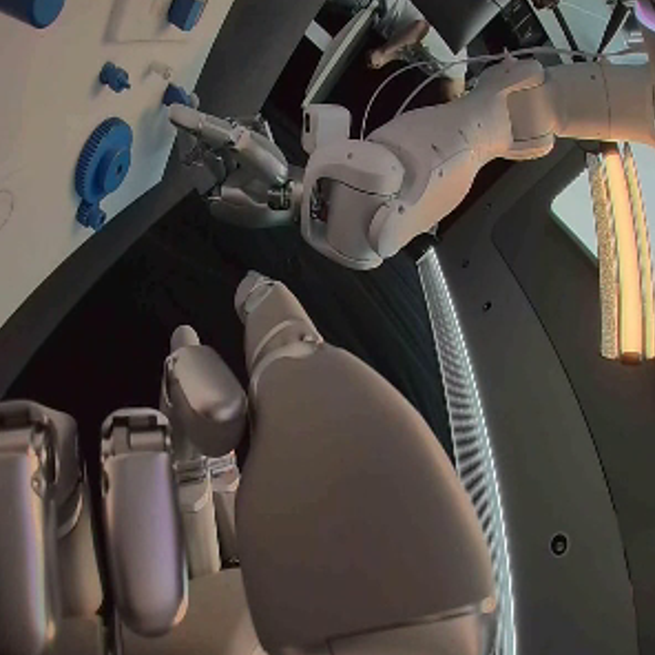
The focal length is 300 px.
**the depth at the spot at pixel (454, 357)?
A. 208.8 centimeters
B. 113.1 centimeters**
A.

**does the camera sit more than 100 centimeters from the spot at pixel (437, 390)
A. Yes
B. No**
A.

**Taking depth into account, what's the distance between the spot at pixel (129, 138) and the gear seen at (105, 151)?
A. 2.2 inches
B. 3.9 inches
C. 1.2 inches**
C.

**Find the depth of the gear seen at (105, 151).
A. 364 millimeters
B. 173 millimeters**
B.

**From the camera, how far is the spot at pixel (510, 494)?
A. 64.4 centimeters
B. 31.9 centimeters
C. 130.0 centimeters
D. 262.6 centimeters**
C.

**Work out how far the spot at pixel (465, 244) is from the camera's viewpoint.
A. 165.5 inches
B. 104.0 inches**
B.

